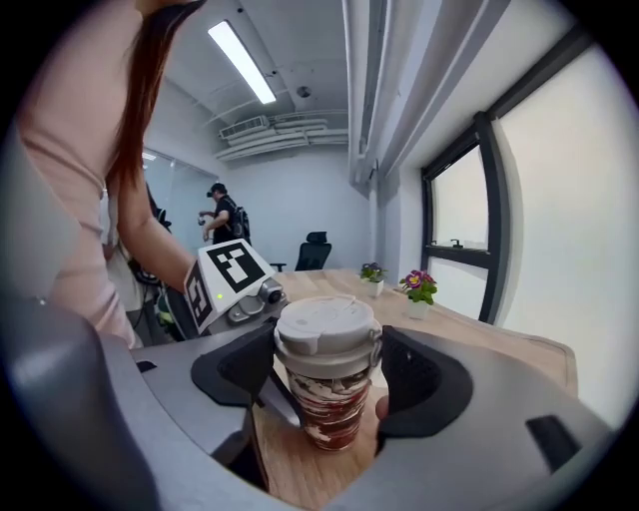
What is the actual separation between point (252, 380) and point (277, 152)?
11.703ft

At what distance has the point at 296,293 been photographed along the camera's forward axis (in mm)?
688

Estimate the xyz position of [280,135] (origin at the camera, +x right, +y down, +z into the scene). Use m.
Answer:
(-0.810, -2.099, 2.192)

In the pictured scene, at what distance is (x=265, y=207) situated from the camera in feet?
9.241

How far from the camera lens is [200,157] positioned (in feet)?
6.750

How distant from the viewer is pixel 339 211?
263.3cm

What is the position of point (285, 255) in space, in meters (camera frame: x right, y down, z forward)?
(-0.787, 0.015, 2.836)

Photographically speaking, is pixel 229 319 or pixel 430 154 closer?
pixel 229 319

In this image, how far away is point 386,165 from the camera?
1799 mm

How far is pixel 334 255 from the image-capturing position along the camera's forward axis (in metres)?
2.711

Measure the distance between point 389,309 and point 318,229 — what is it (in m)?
2.335

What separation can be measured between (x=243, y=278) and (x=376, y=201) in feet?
7.524

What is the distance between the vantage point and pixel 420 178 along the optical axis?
4.583 feet

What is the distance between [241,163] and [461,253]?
4.057 meters

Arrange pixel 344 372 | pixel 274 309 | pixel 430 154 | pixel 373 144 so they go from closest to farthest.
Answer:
pixel 344 372, pixel 274 309, pixel 430 154, pixel 373 144

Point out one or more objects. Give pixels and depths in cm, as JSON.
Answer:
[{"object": "lid", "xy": [328, 334], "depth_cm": 7.9}]

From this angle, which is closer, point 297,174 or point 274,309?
point 274,309

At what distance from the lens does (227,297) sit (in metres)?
0.115
